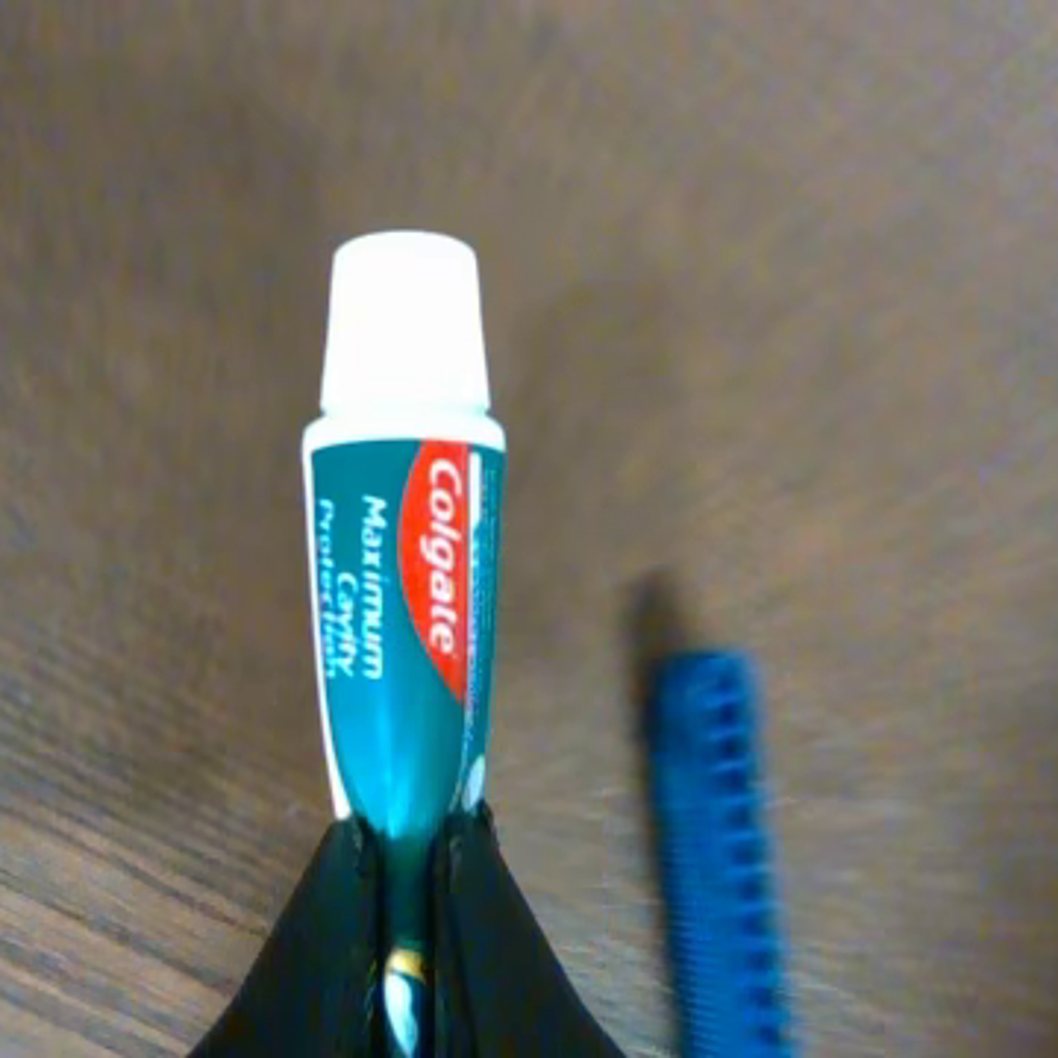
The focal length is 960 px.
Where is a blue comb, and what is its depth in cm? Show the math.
Location: (718, 880)
Endpoints: (663, 862), (769, 851)
Size in pixels = √((769 − 663)² + (862 − 851)²) = 107 px
Physical size ≈ 1.4 cm
Depth = focal length × physical size ÷ size in pixels = 960 × 1.4 ÷ 107 = 12.6 cm
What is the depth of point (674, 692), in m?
0.13
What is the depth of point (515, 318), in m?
0.14
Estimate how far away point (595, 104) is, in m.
0.15
